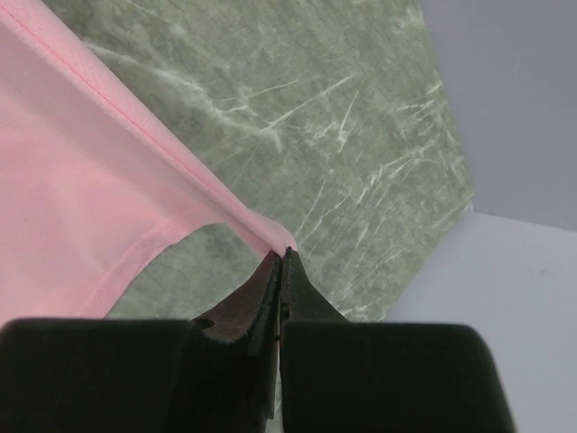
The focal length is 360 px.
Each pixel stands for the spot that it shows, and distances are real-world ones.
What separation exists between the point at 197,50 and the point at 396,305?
338mm

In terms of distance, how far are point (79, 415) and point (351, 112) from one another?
0.299 metres

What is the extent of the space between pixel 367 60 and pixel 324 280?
195mm

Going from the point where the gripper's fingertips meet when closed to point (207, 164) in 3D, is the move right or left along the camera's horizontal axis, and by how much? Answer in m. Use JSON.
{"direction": "left", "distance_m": 0.053}

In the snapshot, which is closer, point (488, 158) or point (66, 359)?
point (66, 359)

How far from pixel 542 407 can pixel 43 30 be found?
1.429ft

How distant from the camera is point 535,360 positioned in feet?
1.064

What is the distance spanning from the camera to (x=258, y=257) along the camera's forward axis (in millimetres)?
278

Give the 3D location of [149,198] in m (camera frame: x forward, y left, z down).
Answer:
(0.205, 0.085, -0.010)

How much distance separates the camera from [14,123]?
17.1cm

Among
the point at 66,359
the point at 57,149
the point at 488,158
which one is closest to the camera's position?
the point at 66,359

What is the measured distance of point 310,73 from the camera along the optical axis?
0.881ft

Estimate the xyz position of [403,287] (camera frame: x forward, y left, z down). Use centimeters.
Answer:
(40.7, -12.4, 8.3)

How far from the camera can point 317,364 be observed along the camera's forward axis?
3.2 cm

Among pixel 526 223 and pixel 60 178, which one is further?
pixel 526 223

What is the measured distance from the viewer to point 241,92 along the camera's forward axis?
240 mm

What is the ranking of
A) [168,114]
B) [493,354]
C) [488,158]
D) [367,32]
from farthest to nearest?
[488,158]
[493,354]
[367,32]
[168,114]

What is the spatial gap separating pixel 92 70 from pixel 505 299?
41.6 centimetres

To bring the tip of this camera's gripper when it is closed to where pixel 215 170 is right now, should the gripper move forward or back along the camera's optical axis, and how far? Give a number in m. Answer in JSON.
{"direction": "forward", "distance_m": 0.092}

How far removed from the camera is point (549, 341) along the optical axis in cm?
32.9

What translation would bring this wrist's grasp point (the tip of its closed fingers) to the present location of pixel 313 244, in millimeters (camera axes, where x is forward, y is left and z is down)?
(160, -21, 8)

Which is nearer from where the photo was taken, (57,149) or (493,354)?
(57,149)

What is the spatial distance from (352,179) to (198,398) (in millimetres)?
293

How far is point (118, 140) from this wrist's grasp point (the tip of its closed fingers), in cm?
11.1

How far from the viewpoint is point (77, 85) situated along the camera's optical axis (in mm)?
171

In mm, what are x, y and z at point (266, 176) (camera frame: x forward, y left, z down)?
(266, 22, -29)

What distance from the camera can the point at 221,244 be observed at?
0.255 m
